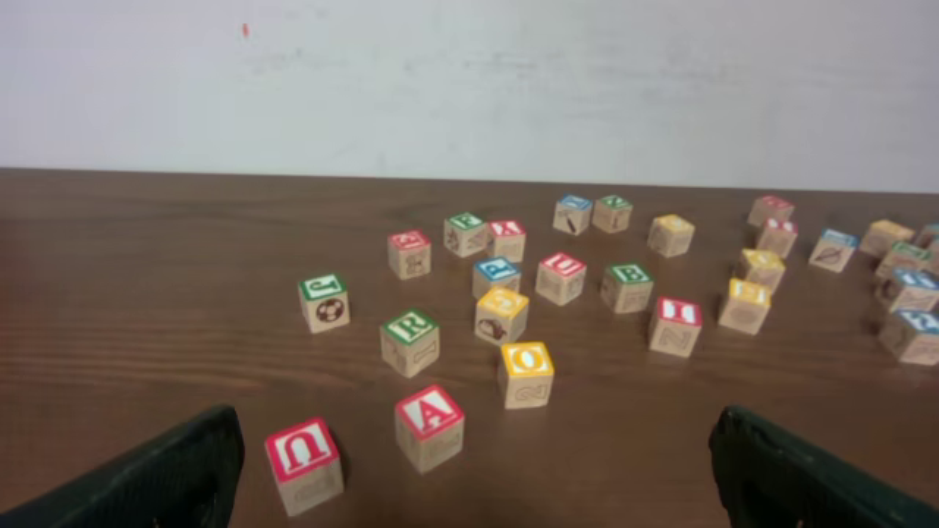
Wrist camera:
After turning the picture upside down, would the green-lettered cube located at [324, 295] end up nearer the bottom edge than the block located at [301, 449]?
Yes
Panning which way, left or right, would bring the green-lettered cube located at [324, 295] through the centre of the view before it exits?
Left
